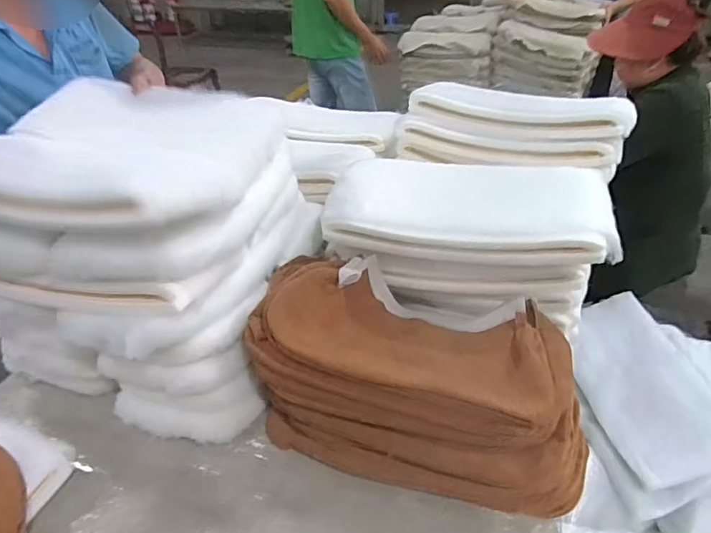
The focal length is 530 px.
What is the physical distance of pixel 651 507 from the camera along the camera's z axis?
107.0cm

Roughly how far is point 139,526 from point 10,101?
2.660 feet

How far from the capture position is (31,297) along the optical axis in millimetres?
748

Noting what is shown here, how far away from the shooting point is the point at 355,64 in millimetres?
2552

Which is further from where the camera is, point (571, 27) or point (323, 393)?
point (571, 27)

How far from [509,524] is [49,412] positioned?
30.75 inches

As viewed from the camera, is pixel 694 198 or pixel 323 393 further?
pixel 694 198

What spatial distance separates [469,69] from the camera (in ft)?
7.947

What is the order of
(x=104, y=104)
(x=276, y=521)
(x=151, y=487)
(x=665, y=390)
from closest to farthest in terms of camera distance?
(x=276, y=521)
(x=151, y=487)
(x=104, y=104)
(x=665, y=390)

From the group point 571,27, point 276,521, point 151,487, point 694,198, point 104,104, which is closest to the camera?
point 276,521

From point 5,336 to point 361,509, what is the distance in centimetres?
66.7

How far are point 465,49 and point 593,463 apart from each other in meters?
1.874

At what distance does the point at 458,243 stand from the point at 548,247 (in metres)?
0.141

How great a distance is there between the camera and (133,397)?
86.0 cm

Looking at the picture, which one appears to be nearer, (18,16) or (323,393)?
(323,393)

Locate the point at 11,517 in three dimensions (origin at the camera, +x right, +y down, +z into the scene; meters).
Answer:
(-0.449, 0.329, 0.692)

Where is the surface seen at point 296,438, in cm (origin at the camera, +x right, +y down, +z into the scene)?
(-9.3, 27.4, 82.8)

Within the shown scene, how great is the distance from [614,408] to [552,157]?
2.058 feet

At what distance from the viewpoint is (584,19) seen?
7.857 feet

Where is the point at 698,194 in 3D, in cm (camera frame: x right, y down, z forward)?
(96.4, -20.1, 145.1)

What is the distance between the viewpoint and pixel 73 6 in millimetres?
1090

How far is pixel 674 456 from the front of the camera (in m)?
1.093

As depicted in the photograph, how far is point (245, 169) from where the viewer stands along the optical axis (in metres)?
0.807
